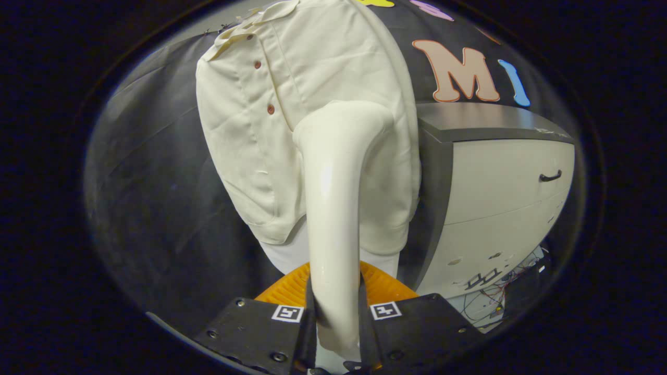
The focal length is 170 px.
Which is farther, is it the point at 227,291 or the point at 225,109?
the point at 227,291

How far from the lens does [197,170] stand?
362 mm

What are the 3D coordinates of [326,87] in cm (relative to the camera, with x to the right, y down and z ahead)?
(-1.2, -14.7, 16.7)

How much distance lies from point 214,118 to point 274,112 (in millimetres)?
140

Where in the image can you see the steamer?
[333,208]

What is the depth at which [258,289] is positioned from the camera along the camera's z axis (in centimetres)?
53.2

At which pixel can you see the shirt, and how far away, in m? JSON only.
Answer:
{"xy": [250, 130], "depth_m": 0.221}

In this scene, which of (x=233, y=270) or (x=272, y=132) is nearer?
(x=272, y=132)

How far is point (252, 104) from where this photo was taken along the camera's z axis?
7.67 inches

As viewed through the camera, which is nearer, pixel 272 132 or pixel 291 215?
pixel 272 132

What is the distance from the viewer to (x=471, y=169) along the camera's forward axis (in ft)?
0.503

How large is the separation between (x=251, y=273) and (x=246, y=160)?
1.659 ft

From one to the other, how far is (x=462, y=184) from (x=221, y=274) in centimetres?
68.1

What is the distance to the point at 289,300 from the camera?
8.0 cm

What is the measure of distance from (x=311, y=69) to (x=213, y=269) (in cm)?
64.1

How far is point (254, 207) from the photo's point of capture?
1.006 feet

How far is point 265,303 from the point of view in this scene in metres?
0.065

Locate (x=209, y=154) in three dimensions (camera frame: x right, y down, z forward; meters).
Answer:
(-0.378, -0.134, 0.387)

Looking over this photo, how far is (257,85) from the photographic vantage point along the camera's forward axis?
0.175 meters
